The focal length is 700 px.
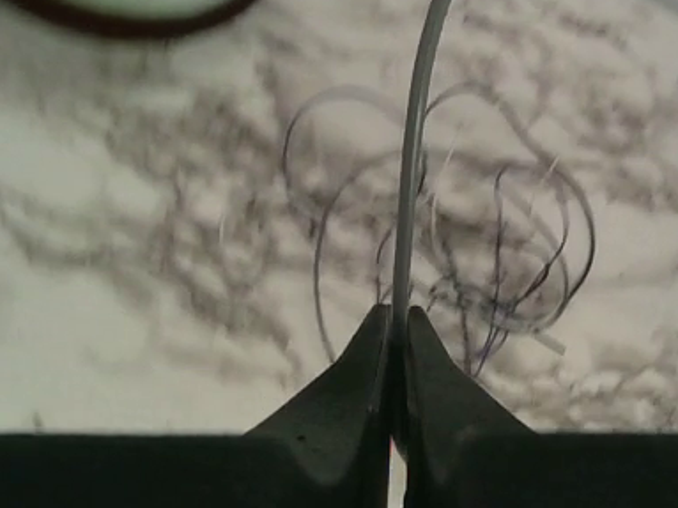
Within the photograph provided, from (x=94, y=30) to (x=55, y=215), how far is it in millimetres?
107

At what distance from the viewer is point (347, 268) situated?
0.437m

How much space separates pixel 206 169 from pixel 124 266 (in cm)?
7.6

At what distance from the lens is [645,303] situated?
1.651 ft

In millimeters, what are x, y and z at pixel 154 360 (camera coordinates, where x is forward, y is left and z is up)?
(387, 98, -57)

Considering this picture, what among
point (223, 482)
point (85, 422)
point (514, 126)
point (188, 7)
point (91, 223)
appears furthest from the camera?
point (514, 126)

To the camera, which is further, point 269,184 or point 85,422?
point 269,184

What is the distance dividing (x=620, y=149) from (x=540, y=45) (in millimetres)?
107

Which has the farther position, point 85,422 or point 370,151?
point 370,151

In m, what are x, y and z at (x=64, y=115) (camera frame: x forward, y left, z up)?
(0.409, 0.156, 0.079)

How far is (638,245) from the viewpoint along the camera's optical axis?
51.7 cm

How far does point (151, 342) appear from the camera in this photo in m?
0.389

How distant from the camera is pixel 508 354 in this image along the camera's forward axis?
45.5 cm

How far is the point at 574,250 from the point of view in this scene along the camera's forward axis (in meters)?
0.497

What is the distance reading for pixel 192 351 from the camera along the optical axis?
395mm

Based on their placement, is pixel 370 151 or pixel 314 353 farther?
pixel 370 151

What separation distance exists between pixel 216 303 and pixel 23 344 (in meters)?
0.099

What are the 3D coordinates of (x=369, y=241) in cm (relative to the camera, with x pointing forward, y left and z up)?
(44.7, -2.0, 0.8)

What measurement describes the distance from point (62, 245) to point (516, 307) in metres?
0.284

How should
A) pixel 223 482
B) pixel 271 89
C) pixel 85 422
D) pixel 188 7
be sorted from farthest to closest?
pixel 271 89 → pixel 188 7 → pixel 85 422 → pixel 223 482

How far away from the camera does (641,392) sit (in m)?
0.479

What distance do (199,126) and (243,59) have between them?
0.193 feet

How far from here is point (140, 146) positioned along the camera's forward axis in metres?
0.418
